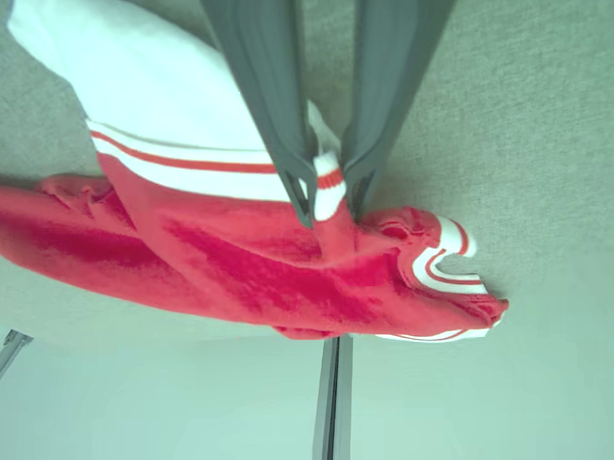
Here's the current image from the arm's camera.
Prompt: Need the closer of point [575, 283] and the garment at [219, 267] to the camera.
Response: The garment at [219, 267]

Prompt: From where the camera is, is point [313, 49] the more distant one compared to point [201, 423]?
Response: No

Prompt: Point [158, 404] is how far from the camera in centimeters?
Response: Roughly 67.6 cm

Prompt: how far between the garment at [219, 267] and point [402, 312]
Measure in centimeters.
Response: Roughly 12.1 cm

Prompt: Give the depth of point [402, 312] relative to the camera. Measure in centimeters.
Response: Roughly 20.6 cm

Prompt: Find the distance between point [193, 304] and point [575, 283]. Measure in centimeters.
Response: Roughly 28.5 cm

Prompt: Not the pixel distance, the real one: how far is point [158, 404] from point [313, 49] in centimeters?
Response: Roughly 78.0 cm

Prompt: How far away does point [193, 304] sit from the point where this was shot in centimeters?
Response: Roughly 19.1 cm

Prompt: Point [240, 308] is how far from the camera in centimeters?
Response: Roughly 18.1 cm

